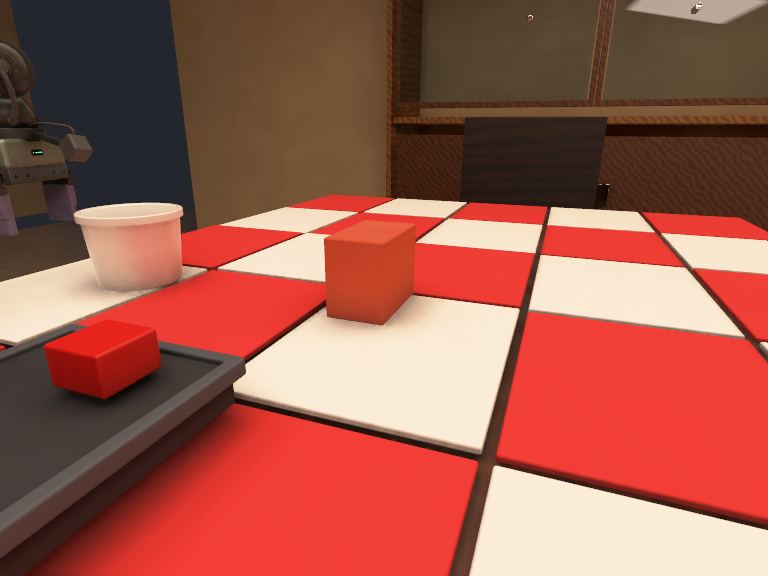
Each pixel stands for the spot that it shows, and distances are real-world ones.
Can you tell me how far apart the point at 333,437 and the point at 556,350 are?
0.703 ft

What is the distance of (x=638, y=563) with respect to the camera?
0.663ft

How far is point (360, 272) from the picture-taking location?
43.1cm

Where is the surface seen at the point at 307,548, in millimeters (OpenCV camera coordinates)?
(-34, 116, 208)

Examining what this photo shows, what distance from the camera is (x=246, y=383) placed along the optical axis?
339 millimetres

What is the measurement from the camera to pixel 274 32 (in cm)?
335.3

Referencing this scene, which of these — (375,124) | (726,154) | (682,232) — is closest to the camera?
(682,232)

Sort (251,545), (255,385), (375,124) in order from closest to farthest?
1. (251,545)
2. (255,385)
3. (375,124)

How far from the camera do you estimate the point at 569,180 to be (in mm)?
1656

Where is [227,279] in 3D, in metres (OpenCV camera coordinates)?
(-0.192, -0.010, 0.574)

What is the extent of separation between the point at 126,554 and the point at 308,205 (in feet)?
3.29

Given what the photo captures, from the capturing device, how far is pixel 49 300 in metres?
0.50

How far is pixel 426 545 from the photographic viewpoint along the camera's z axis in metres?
0.21

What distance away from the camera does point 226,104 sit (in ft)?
12.02

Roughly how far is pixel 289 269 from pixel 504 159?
4.299 feet

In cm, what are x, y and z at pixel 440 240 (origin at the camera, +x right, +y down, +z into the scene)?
(9.6, -8.1, 79.3)

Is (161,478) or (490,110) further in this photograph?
(490,110)

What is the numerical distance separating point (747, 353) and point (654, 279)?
8.26 inches

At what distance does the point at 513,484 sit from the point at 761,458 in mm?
149

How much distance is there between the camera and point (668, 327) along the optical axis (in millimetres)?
449

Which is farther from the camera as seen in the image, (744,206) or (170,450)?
(744,206)

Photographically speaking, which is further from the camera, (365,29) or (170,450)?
(365,29)

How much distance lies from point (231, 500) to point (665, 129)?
317.5cm
